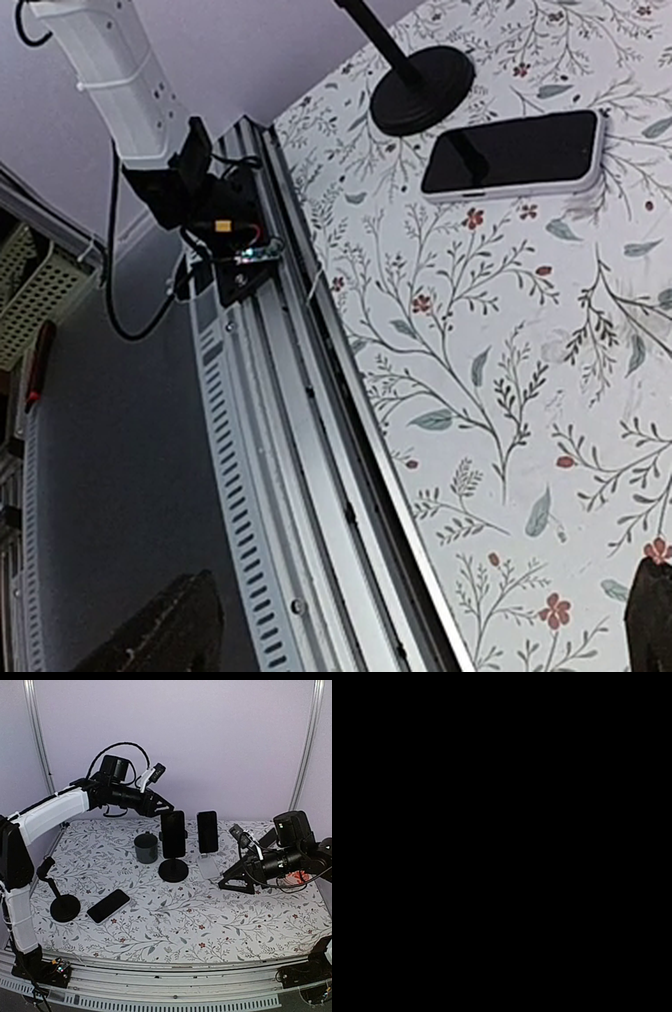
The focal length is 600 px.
Measured against the claw, the aluminium rail near (291, 409) lies left.
Depth-wise, along the approach, the aluminium rail near (291, 409) lies in front of the fingers by 32.3 centimeters.
